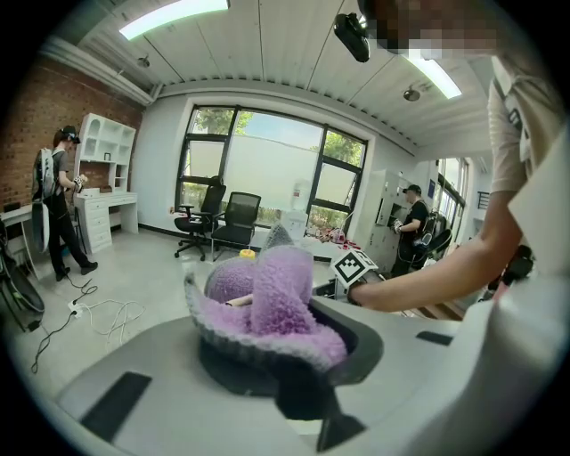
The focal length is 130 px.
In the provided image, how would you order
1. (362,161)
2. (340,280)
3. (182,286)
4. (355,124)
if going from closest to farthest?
(340,280)
(182,286)
(355,124)
(362,161)

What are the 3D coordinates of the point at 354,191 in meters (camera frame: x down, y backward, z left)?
(-0.769, -2.538, -1.383)

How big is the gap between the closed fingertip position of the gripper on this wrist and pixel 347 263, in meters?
0.217

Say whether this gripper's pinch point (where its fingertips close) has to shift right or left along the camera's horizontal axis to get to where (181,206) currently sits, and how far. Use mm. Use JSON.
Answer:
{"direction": "left", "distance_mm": 1624}

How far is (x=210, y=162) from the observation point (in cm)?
221.4

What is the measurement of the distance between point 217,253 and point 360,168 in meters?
3.083

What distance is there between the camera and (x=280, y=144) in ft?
7.354

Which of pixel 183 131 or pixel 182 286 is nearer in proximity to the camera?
pixel 182 286

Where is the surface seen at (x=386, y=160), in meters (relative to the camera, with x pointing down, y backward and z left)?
(-1.372, -2.143, -2.003)

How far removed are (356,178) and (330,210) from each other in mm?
867

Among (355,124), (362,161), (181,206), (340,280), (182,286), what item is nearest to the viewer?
(340,280)

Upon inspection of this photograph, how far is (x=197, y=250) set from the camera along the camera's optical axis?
1.851 meters

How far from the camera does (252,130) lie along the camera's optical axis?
2.122 m

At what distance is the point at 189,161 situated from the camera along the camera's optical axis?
2155mm

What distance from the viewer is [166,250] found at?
159.6 centimetres

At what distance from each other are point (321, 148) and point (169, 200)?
120.46 inches

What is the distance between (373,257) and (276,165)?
2423 millimetres

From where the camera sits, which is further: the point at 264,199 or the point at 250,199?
the point at 264,199

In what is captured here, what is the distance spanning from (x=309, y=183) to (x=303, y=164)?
2.284 feet

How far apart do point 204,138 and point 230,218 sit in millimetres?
1723

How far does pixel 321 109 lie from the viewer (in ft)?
5.965

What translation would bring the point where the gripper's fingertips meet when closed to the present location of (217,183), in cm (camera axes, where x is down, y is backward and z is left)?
(-73.1, -167.0, 101.4)

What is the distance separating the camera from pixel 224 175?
2.280 metres

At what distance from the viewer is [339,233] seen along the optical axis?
2.529 m

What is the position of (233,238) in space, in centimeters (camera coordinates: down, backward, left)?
(11.0, -156.9, 64.4)

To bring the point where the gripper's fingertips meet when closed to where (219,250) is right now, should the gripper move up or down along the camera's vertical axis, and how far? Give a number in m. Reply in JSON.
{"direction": "down", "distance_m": 0.295}
